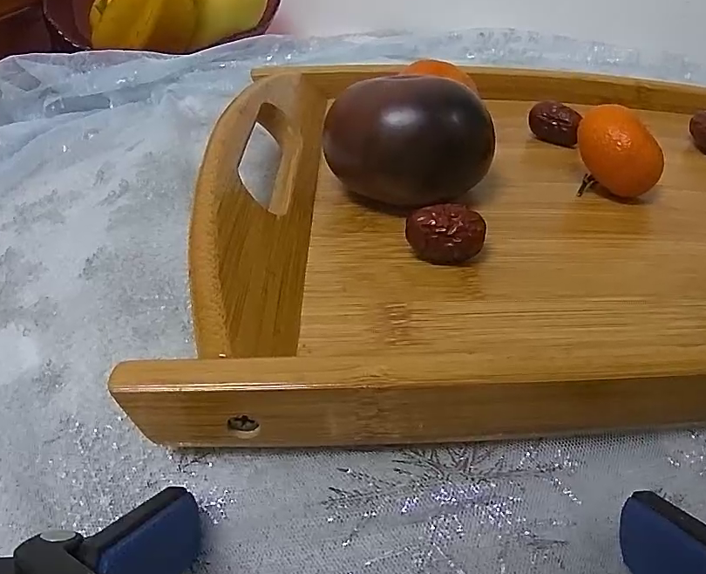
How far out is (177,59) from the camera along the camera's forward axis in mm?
424

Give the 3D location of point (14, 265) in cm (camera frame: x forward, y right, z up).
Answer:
(24.9, -14.3, 1.1)

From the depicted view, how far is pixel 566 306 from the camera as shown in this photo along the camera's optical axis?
19.3 centimetres

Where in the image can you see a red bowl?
(69, 3)

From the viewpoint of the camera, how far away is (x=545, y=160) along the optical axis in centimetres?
28.1

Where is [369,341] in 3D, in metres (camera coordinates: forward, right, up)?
(0.182, 0.004, -0.015)

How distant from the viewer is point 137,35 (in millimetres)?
464

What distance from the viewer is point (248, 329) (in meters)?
0.17

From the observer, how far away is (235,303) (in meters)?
0.17

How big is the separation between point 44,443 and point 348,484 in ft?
0.29

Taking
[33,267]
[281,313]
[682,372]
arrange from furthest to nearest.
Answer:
[33,267], [281,313], [682,372]

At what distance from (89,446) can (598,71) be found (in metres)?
0.47

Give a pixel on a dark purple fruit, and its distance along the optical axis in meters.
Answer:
[407,140], 0.220 meters

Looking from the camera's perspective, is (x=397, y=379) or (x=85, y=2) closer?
(x=397, y=379)

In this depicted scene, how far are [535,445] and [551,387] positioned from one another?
0.02m

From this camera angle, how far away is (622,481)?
0.15m

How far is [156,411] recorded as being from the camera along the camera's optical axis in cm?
14.8

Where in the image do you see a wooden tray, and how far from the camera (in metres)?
(593, 392), 0.145 metres

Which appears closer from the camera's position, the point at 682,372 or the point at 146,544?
the point at 146,544

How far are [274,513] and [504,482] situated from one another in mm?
56
